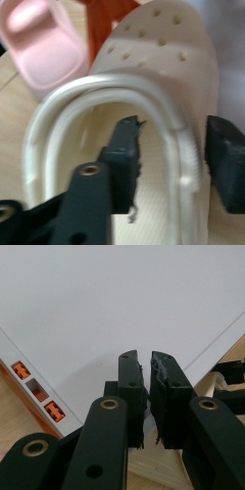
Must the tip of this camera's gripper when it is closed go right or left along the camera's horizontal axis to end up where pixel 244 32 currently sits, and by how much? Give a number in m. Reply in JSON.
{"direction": "right", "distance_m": 0.105}

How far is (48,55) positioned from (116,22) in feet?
0.362

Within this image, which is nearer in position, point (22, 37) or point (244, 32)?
point (244, 32)

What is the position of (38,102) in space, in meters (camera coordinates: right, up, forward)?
(-0.105, 0.025, 0.298)

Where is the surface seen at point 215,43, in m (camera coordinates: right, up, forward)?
(0.101, 0.086, 0.227)

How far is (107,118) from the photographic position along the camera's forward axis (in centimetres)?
15.6

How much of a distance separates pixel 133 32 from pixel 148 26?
0.013m

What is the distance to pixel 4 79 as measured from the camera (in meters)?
0.359

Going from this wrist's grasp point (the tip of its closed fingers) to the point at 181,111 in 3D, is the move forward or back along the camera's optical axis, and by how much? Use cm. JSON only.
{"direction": "back", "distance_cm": 2.6}

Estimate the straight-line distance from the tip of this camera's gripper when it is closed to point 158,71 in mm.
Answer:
41

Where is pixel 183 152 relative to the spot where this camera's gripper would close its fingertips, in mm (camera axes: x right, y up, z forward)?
(-2, -5, -27)

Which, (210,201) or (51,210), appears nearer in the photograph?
(51,210)

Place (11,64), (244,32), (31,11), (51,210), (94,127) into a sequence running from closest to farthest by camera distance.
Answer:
(51,210) → (94,127) → (244,32) → (31,11) → (11,64)

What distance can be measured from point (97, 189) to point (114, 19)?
0.205m

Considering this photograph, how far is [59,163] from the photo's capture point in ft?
0.400

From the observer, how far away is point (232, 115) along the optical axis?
0.175 meters

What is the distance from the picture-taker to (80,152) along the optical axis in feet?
0.468

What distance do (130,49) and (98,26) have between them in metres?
0.073

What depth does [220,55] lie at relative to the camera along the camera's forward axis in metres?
0.216

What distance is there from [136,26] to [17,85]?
22.9 cm

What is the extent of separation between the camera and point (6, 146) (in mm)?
275

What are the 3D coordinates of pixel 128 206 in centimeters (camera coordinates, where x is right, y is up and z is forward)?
(0.2, -3.0, 7.9)

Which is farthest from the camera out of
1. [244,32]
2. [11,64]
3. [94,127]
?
[11,64]

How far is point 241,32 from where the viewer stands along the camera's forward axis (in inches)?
8.73

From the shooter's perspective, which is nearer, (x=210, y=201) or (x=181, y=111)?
(x=181, y=111)

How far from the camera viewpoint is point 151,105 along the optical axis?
87 mm

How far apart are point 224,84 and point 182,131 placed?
0.457 feet
